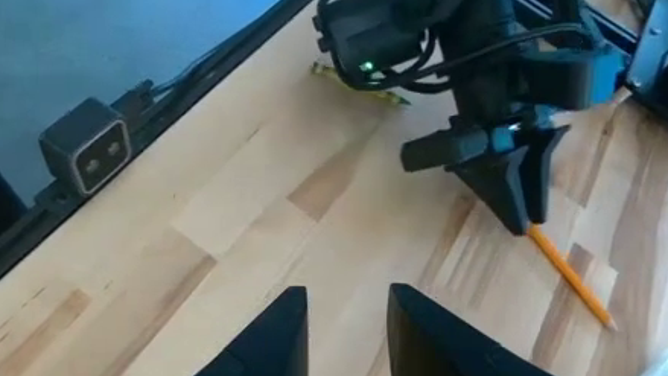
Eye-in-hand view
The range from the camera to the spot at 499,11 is 35.7 centimetres.
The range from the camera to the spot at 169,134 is 36.5 centimetres.
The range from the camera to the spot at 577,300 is 40.3 centimetres.
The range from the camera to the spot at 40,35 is 139.7 centimetres.
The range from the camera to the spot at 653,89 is 54.1 centimetres.
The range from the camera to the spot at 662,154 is 52.8 centimetres.
